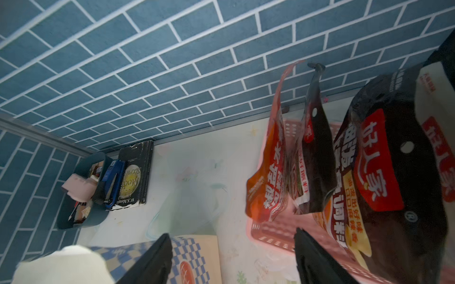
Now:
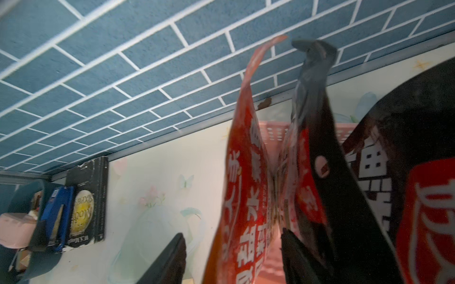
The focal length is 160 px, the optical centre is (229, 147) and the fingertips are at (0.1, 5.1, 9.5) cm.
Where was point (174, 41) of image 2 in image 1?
[229, 59]
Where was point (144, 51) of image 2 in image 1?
[208, 63]
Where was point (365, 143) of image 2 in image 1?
[349, 126]
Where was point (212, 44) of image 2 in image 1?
[253, 63]
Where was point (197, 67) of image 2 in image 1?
[240, 77]
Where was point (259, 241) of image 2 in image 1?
[277, 192]
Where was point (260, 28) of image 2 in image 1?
[287, 55]
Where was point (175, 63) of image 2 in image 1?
[226, 73]
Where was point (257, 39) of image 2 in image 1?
[283, 62]
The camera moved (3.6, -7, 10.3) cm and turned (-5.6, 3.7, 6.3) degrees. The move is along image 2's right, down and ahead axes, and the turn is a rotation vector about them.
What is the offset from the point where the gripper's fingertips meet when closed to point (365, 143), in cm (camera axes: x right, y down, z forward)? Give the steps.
Match in image 1: (349, 126)
Lens distortion: small, but non-square pixels can throw off triangulation
Depth ≈ 13.9 cm
Right of the camera = (x - centre x) * depth / focal length = (365 - 229) * 13.9 / 160 = 11.8 cm
Down from the camera = (y - centre y) * depth / focal length = (143 - 147) * 13.9 / 160 = -0.3 cm
Offset = (right, down, depth) - fingertips = (11.8, -0.3, 13.9) - (0.1, 5.1, 9.5) = (11.7, -5.4, 4.4) cm
Between the fingers? no
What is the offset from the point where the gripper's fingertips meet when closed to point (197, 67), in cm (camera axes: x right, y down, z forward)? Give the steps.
Match in image 1: (240, 77)
Lens distortion: small
Corrected for the turn = (240, 77) rotated by (5.6, -3.7, -6.3) degrees = (221, 57)
Parallax in x = 221 - 197 = 24 px
Pixels from centre = 221 - 229 = -8 px
Depth = (focal length * move right - pixels from centre * move ahead) / parallax = (160 * 3.6 - (-8) * 10.3) / 24 = (576 - (-82.4)) / 24 = 658.4 / 24 = 27.4 cm
Right of the camera ≈ -5.4 cm
Down from the camera ≈ -12.8 cm
Offset = (right, down, depth) - fingertips = (-5.4, -12.8, 27.4) - (0.1, 5.1, 9.5) = (-5.5, -17.9, 17.9) cm
Between the fingers? no
